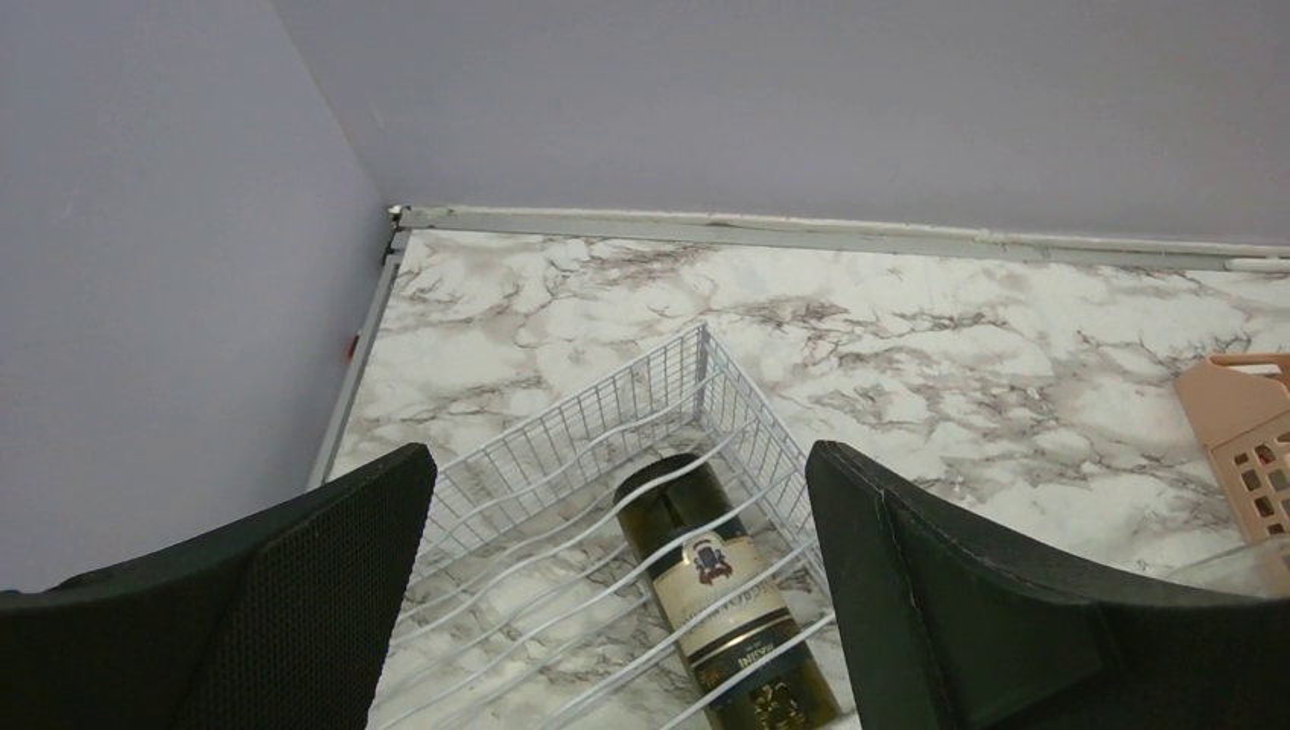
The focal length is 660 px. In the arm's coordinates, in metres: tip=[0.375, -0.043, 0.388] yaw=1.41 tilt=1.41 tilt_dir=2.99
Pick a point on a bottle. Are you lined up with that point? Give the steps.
Bottle: pixel (781, 700)
Where the gripper would land if lowered straight down: (646, 665)
Gap right in the picture ≈ 0.081 m
Gap up in the picture ≈ -0.029 m
Picture right, in the arm's axes = (cos(yaw), sin(yaw)) = (cos(1.41), sin(1.41)) = (0.160, 0.987)
Picture up, in the arm's axes = (-sin(yaw), cos(yaw)) = (-0.987, 0.160)
Move = gap right × picture right + gap up × picture up = 0.081 × (0.160, 0.987) + (-0.029) × (-0.987, 0.160) = (0.042, 0.075) m
New position = tip + move = (0.375, -0.043) + (0.042, 0.075) = (0.417, 0.032) m
Distance to move = √(0.042² + 0.075²) = 0.086 m
Lined up (within 0.02 m)? 0.086 ≥ 0.02, so no
